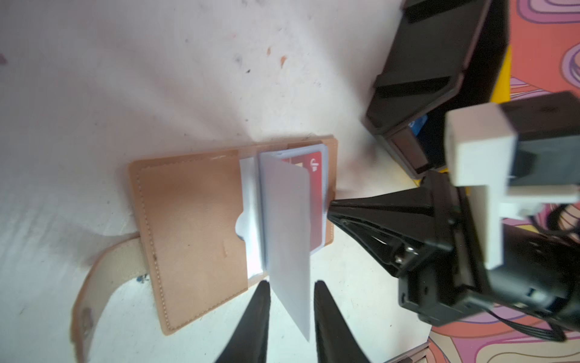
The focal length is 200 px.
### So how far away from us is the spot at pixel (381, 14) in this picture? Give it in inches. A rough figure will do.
8 inches

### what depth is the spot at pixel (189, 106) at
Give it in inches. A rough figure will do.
5 inches

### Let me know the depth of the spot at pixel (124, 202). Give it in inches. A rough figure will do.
4 inches

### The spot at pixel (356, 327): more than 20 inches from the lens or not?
no

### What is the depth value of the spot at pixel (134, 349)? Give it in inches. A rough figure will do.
5 inches

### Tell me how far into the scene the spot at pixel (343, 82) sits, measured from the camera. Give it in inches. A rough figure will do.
7 inches

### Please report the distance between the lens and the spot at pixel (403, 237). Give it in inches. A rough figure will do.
6 inches

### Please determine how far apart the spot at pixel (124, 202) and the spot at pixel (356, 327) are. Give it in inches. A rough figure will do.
13 inches

